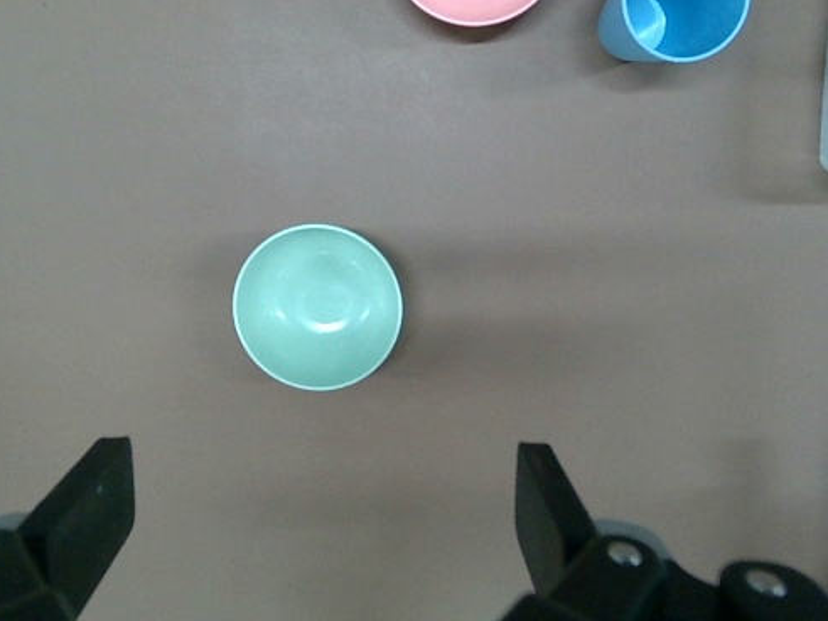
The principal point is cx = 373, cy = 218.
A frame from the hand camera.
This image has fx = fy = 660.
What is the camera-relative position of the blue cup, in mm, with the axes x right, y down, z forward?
(238, -166, 505)
